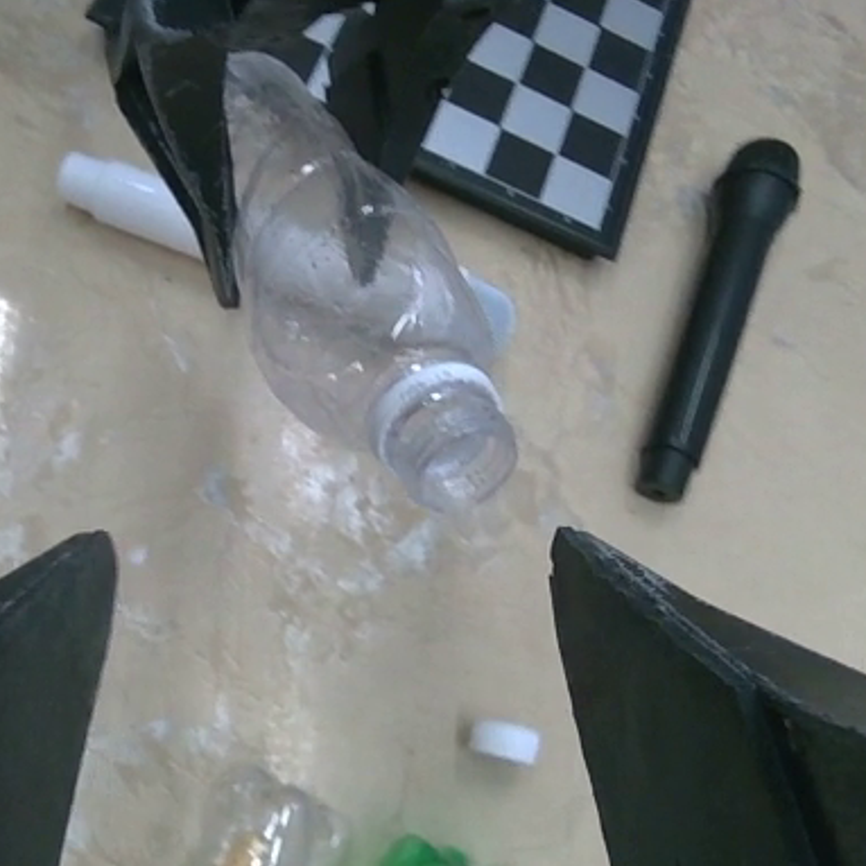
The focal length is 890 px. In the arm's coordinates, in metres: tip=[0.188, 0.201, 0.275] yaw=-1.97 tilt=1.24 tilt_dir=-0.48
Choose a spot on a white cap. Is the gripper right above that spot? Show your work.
White cap: at (494, 738)
Spot straight below the gripper: (203, 687)
Offset right in the picture ≈ 0.133 m
Offset up in the picture ≈ -0.020 m
Picture right, in the arm's axes = (cos(yaw), sin(yaw)) = (cos(-1.97), sin(-1.97)) = (-0.389, -0.921)
Picture up, in the arm's axes = (-sin(yaw), cos(yaw)) = (0.921, -0.389)
Move = offset right × picture right + offset up × picture up = 0.133 × (-0.389, -0.921) + (-0.020) × (0.921, -0.389) = (-0.070, -0.115) m
New position = tip + move = (0.188, 0.201) + (-0.070, -0.115) = (0.118, 0.086) m
Distance to move = √((-0.070)² + (-0.115)²) = 0.135 m
Lined up (within 0.02 m)? 0.135 ≥ 0.02, so no
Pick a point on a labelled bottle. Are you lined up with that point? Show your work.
Labelled bottle: at (374, 342)
Spot straight below the gripper: (203, 687)
Offset right in the picture ≈ 0.018 m
Offset up in the picture ≈ 0.058 m
Picture right, in the arm's axes = (cos(yaw), sin(yaw)) = (cos(-1.97), sin(-1.97)) = (-0.389, -0.921)
Picture up, in the arm's axes = (-sin(yaw), cos(yaw)) = (0.921, -0.389)
Move = offset right × picture right + offset up × picture up = 0.018 × (-0.389, -0.921) + 0.058 × (0.921, -0.389) = (0.046, -0.039) m
New position = tip + move = (0.188, 0.201) + (0.046, -0.039) = (0.234, 0.162) m
Distance to move = √(0.046² + (-0.039)²) = 0.060 m
Lined up (within 0.02 m)? 0.060 ≥ 0.02, so no
